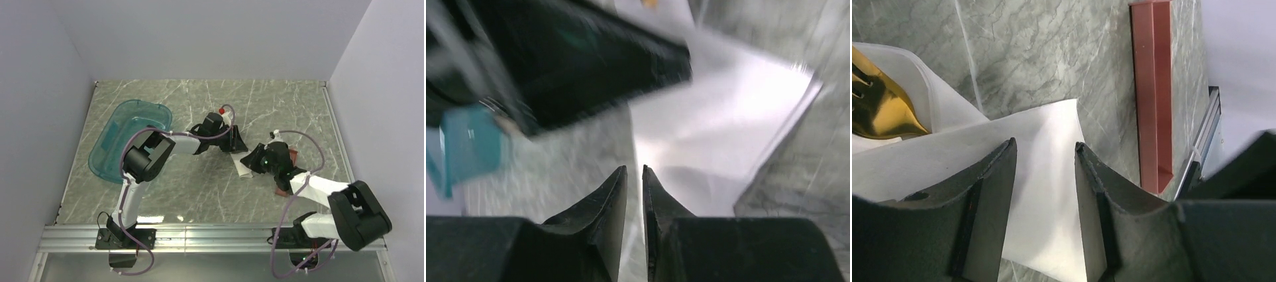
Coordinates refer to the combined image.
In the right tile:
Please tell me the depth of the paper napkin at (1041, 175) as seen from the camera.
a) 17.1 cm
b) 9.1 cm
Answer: a
